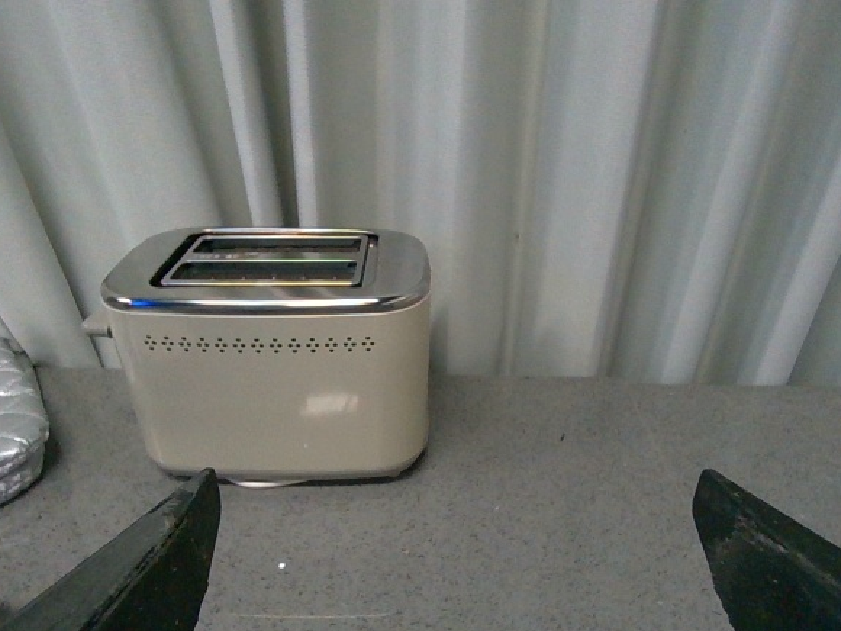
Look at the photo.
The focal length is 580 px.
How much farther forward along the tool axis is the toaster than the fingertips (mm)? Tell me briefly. Roughly 288 mm.
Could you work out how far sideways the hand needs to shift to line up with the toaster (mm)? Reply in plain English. 99 mm to the left to line up with the toaster.
